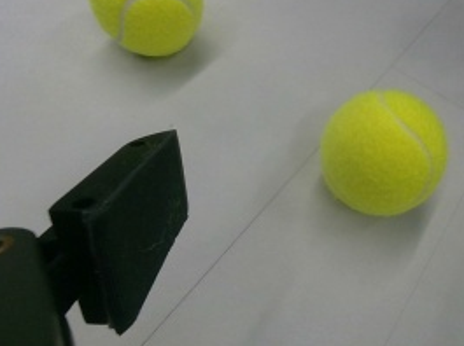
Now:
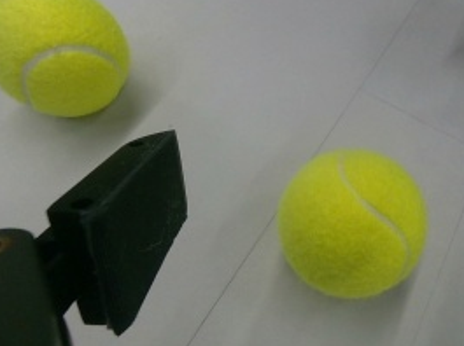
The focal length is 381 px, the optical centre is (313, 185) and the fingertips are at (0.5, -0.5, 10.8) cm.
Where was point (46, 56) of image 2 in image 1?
out of view
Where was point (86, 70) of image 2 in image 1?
[172, 13]
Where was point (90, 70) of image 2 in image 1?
[175, 13]
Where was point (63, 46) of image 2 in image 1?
out of view
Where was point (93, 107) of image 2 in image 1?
[170, 49]
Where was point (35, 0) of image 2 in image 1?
out of view
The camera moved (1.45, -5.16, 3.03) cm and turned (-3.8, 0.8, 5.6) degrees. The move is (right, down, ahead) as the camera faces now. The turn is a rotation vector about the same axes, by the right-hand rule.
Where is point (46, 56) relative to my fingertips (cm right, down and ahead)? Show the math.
Same point in image 1: out of view, so can't triangulate
Estimated depth ≈ 17.3 cm
Right of the camera ≈ -12.3 cm
Down from the camera ≈ -5.9 cm
Offset = (right, down, depth) − fingertips = (-12.3, -5.9, 17.3) − (0.5, -0.5, 10.8) = (-12.8, -5.4, 6.5) cm
Between the fingers? no
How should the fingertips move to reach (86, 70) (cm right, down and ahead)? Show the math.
Same point in image 1: (172, 13)
Lens distortion: small
Corrected for the turn = (172, 13) rotated by (3.8, -0.8, -5.6) degrees = (143, -4)
Shift in y = -4 − 70 = -74 px
Pixels from centre = -4 − 185 = -189 px
Depth = (focal length × move down − pixels from centre × move ahead) ÷ shift = (381 × (-5.16) − (-189) × 3.03) ÷ (-74) = (-1965.96 − (-572.67)) ÷ (-74) = -1393.29 ÷ (-74) = 18.8 cm
Right of the camera = (x − centre x) × depth ÷ focal length = (86 − 313) × 18.8 ÷ 381 = -11.2 cm
Down from the camera = (y − centre y) × depth ÷ focal length = (70 − 185) × 18.8 ÷ 381 = -5.7 cm
Offset = (right, down, depth) − fingertips = (-11.2, -5.7, 18.8) − (0.5, -0.5, 10.8) = (-11.7, -5.2, 8.0) cm
Between the fingers? no
